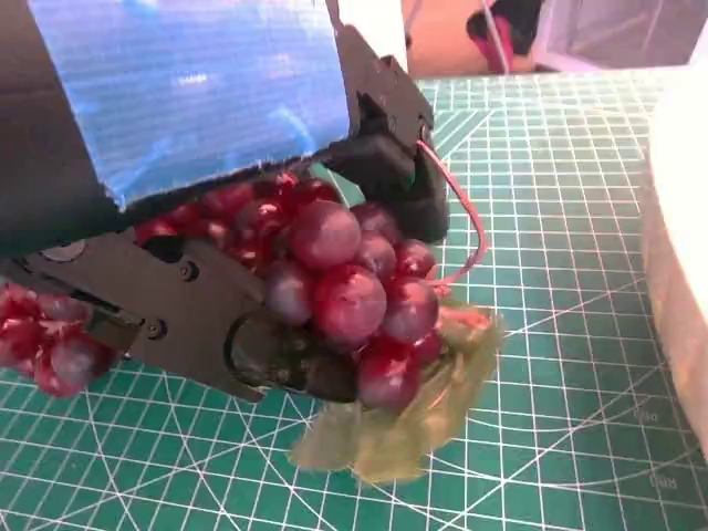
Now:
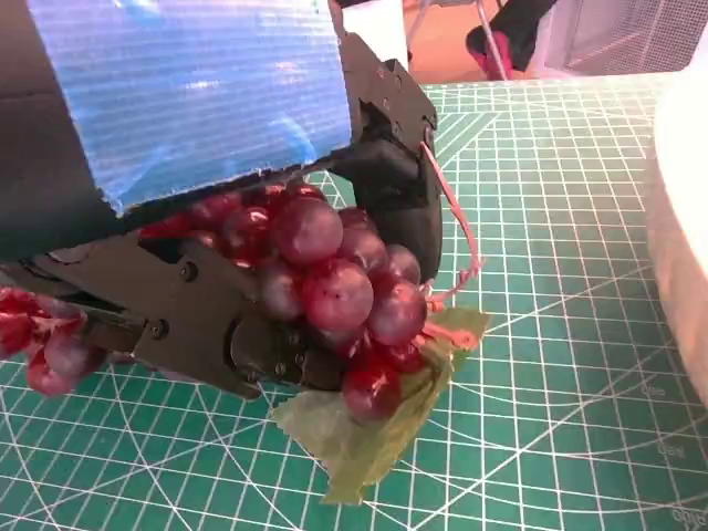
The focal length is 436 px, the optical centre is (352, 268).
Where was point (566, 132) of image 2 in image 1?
[563, 131]
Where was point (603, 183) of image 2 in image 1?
[599, 187]
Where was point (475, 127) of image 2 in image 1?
[467, 126]
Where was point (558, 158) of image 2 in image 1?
[553, 160]
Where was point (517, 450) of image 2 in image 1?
[501, 480]
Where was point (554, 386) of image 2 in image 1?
[542, 410]
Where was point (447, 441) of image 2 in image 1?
[429, 470]
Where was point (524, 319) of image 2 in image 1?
[514, 335]
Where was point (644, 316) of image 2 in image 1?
[638, 333]
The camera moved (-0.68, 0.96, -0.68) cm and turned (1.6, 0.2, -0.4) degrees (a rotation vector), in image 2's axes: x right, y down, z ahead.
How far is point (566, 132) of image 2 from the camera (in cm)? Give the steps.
Match in image 1: (563, 131)
Lens distortion: small
Corrected for the turn = (563, 131) rotated by (-1.6, -0.2, 0.4) degrees = (560, 146)
Parallax in y = 146 - 132 = 14 px
Pixels from centre = 146 - 268 = -122 px
Depth = (focal length · move down - pixels from centre · move ahead) / parallax = (436 · 0.96 - (-122) · (-0.68)) / 14 = (418.56 - 82.96) / 14 = 335.6 / 14 = 24.0 cm
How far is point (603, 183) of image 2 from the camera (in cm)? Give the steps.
Match in image 1: (599, 187)
Lens distortion: small
Corrected for the turn = (599, 187) rotated by (-1.6, -0.2, 0.4) degrees = (596, 201)
Parallax in y = 201 - 183 = 18 px
Pixels from centre = 201 - 268 = -67 px
Depth = (focal length · move down - pixels from centre · move ahead) / parallax = (436 · 0.96 - (-67) · (-0.68)) / 18 = (418.56 - 45.56) / 18 = 373 / 18 = 20.7 cm
